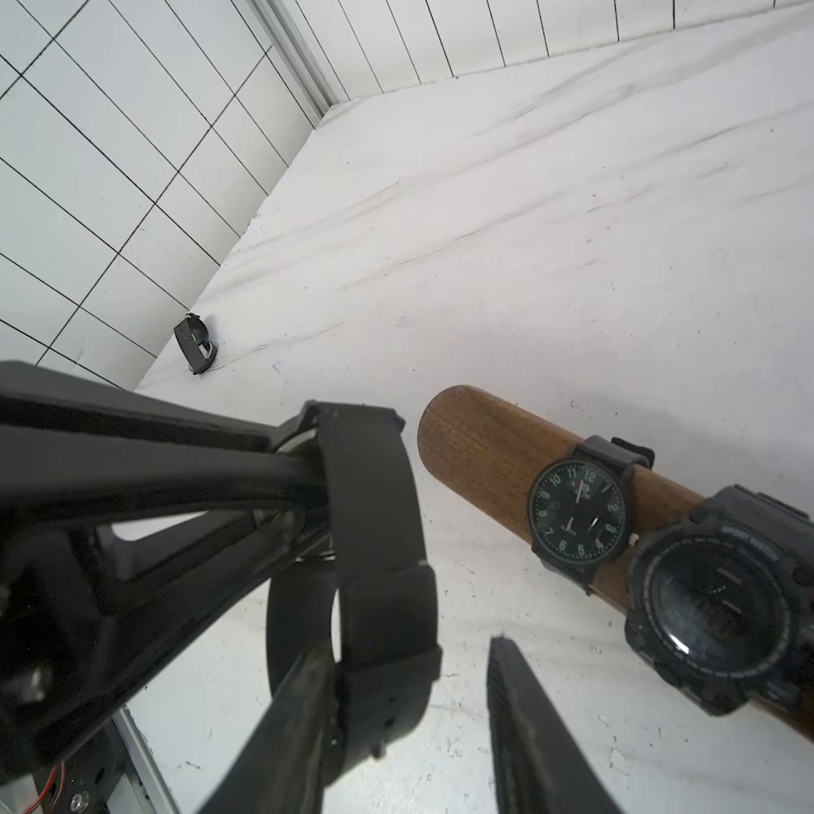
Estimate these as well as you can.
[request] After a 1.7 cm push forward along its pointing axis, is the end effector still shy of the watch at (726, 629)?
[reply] Yes.
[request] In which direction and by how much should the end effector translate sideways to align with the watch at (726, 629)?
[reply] Right 10.0 cm.
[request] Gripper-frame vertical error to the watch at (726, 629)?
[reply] Down 3.6 cm.
